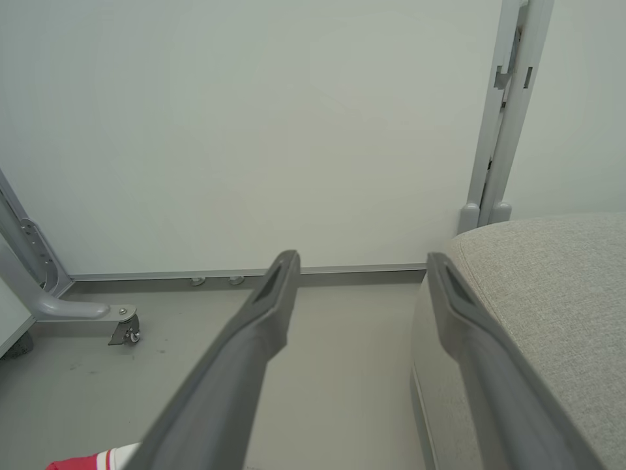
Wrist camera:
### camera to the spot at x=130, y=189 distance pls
0.690 metres.

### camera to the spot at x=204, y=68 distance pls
0.554 metres.

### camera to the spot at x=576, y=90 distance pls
0.509 metres.

